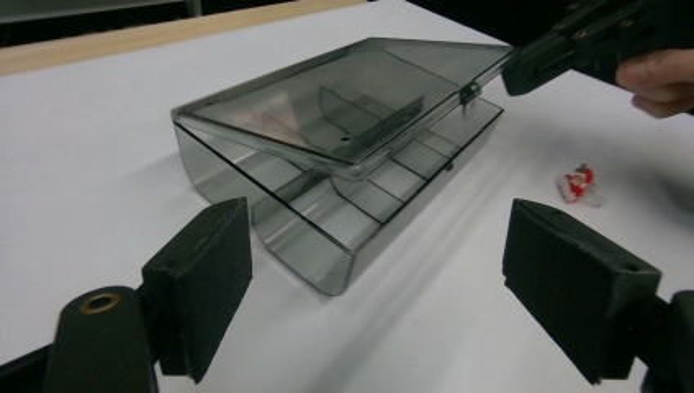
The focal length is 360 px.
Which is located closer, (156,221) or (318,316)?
(318,316)

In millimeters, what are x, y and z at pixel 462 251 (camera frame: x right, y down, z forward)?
(69, 33, 213)

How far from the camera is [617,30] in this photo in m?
0.20

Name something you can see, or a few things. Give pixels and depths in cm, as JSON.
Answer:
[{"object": "box", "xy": [328, 238], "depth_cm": 14.4}]

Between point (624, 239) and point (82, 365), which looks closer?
point (82, 365)

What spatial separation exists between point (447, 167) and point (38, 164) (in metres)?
0.24

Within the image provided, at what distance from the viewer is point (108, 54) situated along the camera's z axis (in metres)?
0.35

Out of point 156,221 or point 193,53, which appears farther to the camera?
point 193,53

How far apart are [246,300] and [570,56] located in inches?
9.39

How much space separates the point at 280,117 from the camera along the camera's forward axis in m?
0.20

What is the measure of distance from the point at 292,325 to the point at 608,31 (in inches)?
9.52

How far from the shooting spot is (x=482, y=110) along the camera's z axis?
0.26 metres

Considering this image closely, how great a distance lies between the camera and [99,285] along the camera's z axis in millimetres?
164

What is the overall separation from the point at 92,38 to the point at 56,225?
0.28m

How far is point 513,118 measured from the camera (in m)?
0.34

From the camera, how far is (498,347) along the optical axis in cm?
17.3

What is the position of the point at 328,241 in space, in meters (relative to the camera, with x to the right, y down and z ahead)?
(-0.008, 0.018, 0.145)

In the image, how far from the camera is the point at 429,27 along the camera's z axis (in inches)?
19.29
